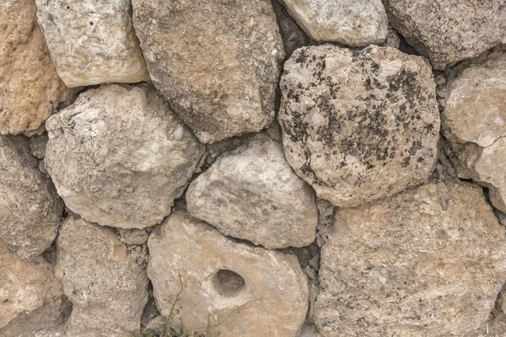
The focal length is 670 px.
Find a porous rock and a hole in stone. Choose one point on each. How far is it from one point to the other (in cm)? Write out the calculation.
Porous rock: at (359, 120), depth ≈ 119.7 cm
Hole in stone: at (228, 283), depth ≈ 147.5 cm
Difference across the image ≈ 41.7 cm
Depth difference = 147.5 - 119.7 = 27.8 cm
Total distance = sqrt(difference across the image^2 + depth difference^2) = sqrt(41.7^2 + 27.8^2) = 50.1 cm
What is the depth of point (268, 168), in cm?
127.9
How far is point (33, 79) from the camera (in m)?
1.32
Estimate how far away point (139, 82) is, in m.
1.32
